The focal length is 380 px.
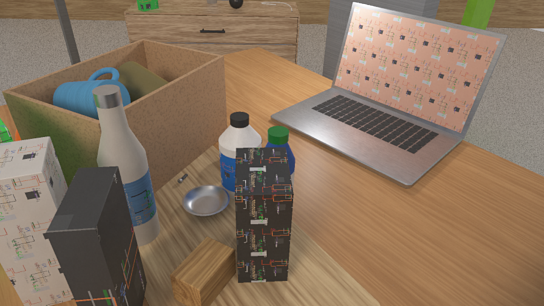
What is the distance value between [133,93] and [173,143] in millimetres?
116

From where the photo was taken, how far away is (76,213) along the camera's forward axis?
0.332 meters

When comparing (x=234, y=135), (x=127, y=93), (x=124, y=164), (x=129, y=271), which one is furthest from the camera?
(x=127, y=93)

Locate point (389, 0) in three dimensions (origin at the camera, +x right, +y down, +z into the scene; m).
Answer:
(0.484, -0.626, 1.566)

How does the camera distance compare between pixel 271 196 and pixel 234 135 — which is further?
pixel 234 135

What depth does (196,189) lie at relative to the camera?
2.086 ft

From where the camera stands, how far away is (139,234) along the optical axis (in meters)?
0.535

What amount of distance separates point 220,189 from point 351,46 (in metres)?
0.528

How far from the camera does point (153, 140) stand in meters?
0.606

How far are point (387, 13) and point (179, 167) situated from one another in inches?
22.77

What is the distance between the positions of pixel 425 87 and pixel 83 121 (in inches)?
26.91

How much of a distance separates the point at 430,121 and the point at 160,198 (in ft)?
1.953

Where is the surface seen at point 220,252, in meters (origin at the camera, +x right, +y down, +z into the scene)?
(-0.065, 0.126, 0.479)

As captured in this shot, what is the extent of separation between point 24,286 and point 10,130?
497 mm

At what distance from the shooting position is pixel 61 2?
6.000 feet

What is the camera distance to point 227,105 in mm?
929

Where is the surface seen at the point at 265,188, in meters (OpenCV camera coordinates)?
(-0.008, 0.040, 0.425)

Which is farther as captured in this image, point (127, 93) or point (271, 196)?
point (127, 93)

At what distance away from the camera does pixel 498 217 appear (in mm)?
621

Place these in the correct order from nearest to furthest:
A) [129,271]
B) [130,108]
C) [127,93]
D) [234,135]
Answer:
[129,271], [130,108], [234,135], [127,93]

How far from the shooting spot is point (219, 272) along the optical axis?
46.5 centimetres

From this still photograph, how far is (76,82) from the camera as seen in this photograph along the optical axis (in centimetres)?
61.7

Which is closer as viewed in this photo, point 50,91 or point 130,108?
point 130,108
